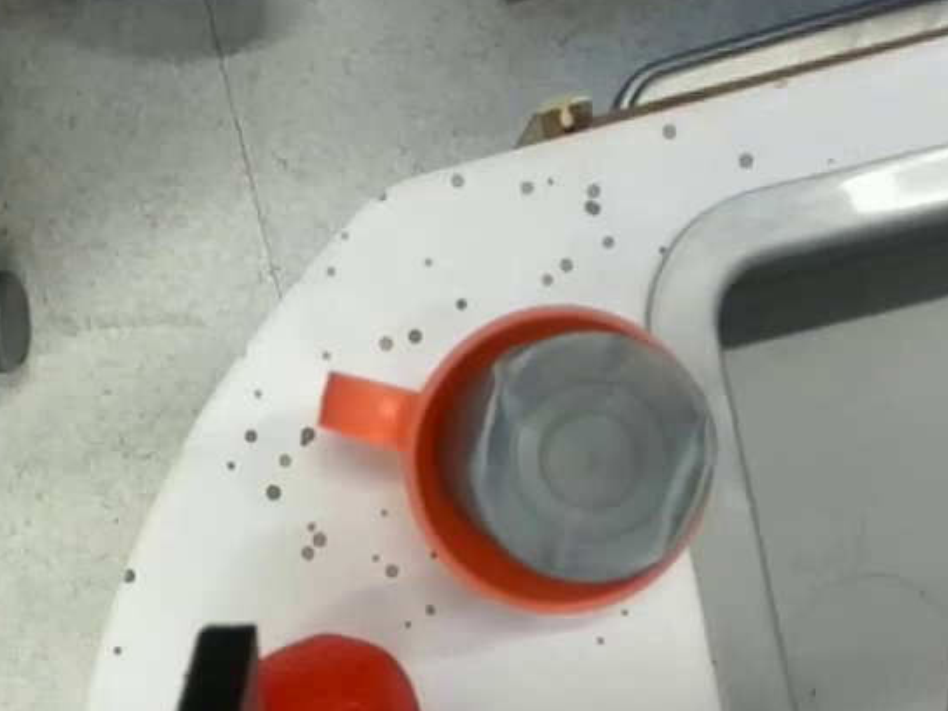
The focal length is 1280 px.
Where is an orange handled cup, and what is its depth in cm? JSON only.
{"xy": [548, 436], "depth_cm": 22.0}
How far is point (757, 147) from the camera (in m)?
0.273
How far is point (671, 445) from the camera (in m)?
0.220
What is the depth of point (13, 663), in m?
0.858
